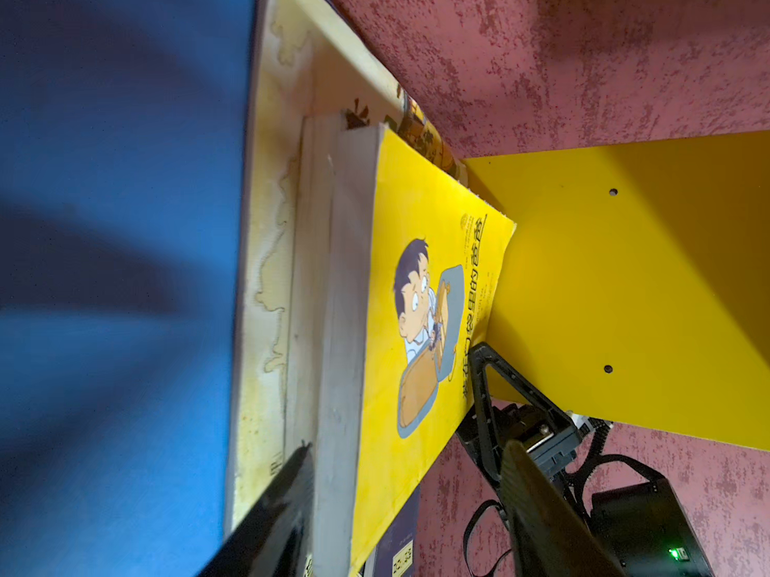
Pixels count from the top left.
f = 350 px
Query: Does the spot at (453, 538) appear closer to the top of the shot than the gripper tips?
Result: no
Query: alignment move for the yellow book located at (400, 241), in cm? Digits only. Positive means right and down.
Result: (-0.2, -3.4)
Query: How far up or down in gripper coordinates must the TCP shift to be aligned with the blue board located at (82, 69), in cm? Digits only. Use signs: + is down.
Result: -8.9
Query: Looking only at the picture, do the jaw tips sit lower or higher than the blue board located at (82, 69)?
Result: lower
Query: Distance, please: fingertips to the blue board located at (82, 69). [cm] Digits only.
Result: 11.6
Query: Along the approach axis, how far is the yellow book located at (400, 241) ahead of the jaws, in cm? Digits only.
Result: 6.4
